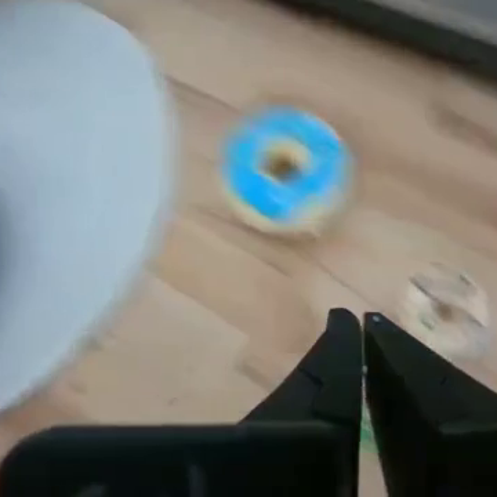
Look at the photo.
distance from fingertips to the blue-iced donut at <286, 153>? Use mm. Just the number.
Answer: 186
